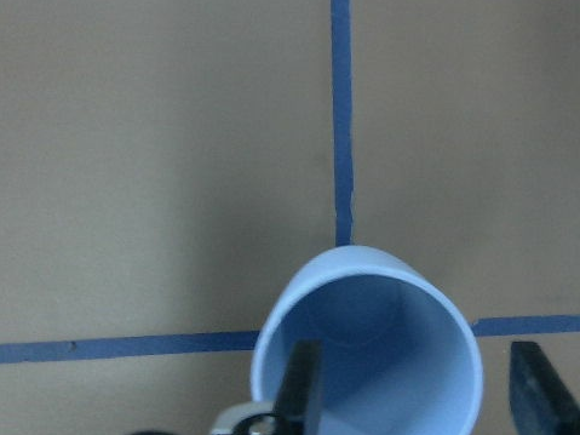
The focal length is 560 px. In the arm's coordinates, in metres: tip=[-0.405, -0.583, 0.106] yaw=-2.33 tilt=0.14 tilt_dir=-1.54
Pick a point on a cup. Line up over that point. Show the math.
Cup: pixel (403, 393)
Where the gripper would land: (372, 278)
Offset right in the image ≈ 0.007 m
Offset up in the image ≈ -0.039 m
Image right, in the arm's axes = (cos(yaw), sin(yaw)) = (cos(-2.33), sin(-2.33)) = (-0.688, -0.725)
Image up, in the arm's axes = (-sin(yaw), cos(yaw)) = (0.725, -0.688)
Move = offset right * image right + offset up * image up = 0.007 * (-0.688, -0.725) + (-0.039) * (0.725, -0.688) = (-0.033, 0.022) m
Target = tip + move = (-0.405, -0.583) + (-0.033, 0.022) = (-0.438, -0.561) m
Distance to move = sqrt((-0.033)^2 + 0.022^2) = 0.040 m
Lined up to begin with (within 0.02 m)? 0.040 >= 0.02, so no
